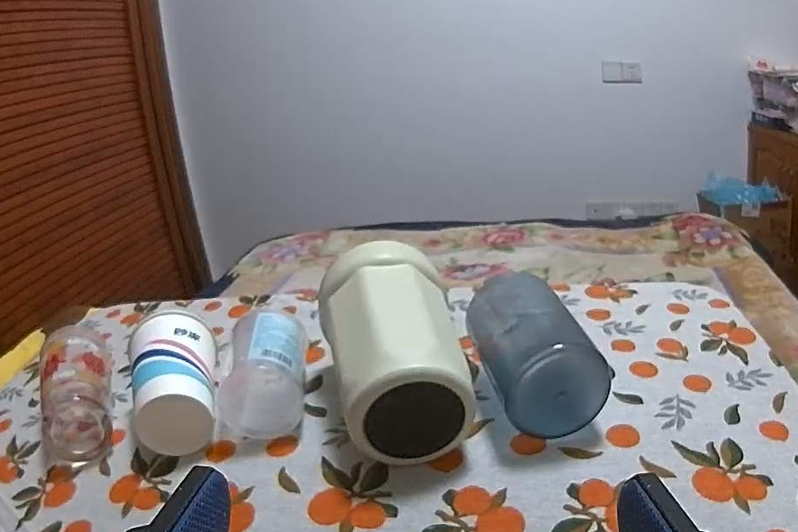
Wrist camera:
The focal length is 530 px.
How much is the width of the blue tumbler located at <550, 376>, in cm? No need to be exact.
6 centimeters
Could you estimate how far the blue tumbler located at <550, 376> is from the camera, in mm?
274 millimeters
